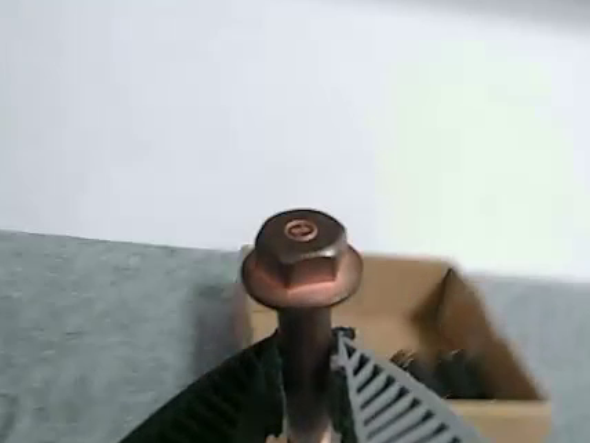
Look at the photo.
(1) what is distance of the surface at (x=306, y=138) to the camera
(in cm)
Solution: 46.8
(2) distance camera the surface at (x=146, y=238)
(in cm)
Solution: 48.6
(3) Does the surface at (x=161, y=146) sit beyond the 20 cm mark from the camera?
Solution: Yep
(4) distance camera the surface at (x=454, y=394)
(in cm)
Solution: 36.7
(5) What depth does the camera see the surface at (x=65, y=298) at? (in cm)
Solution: 43.0
